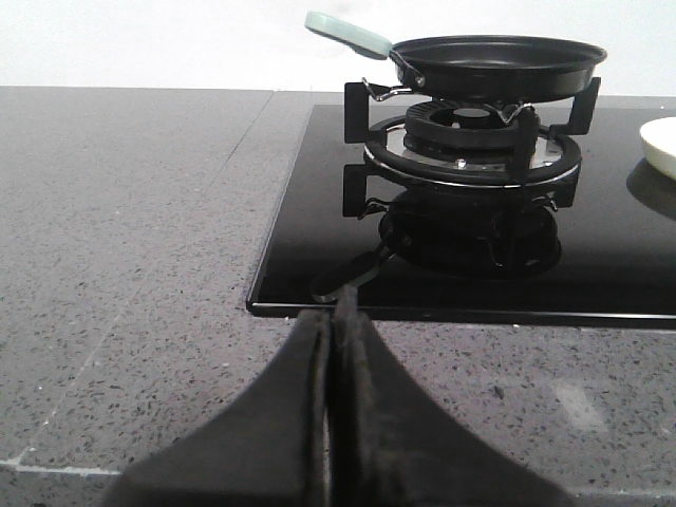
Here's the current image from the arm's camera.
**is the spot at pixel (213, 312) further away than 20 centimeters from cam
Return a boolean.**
true

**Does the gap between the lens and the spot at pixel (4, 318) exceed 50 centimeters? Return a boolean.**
false

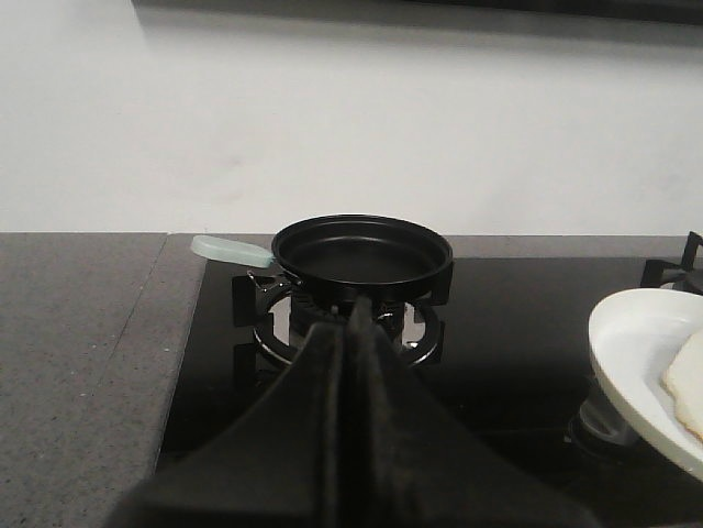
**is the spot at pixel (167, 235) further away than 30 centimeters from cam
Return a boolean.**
true

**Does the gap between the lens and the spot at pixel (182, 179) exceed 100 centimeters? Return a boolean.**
false

